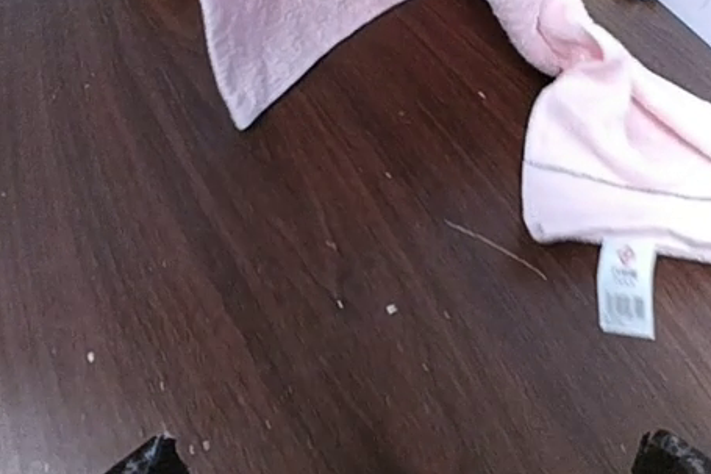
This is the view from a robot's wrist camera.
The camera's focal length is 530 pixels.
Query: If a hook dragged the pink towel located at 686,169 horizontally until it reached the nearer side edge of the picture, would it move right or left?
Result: right
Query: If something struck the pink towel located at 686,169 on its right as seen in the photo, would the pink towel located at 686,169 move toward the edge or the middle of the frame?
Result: the middle
